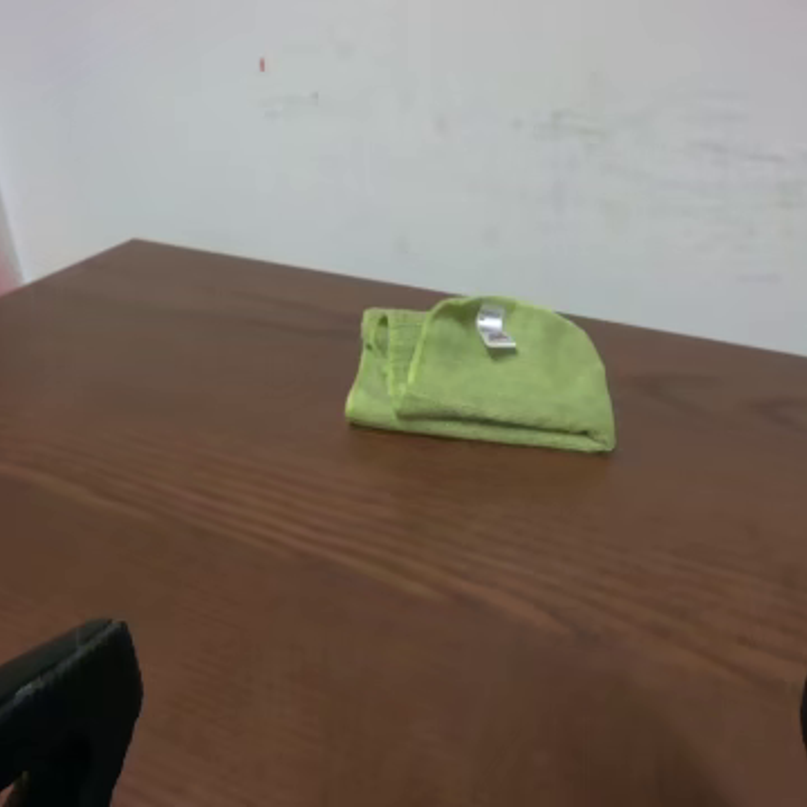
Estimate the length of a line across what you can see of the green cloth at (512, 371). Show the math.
Physical span ≈ 15.9 cm
Edge pixels: (362, 356), (603, 381)
Span in the image = √((603 − 362)² + (381 − 356)²) = 242 px
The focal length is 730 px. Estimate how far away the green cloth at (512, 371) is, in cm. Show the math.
Distance = focal length × physical span ÷ span in the image = 730 × 15.9 ÷ 242 = 48.0 cm
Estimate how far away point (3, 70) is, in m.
0.748
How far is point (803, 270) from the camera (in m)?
0.592
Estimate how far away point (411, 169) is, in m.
0.657
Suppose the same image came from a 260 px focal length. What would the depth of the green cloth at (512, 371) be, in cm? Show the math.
Distance = focal length × physical span ÷ span in the image = 260 × 15.9 ÷ 242 = 17.1 cm
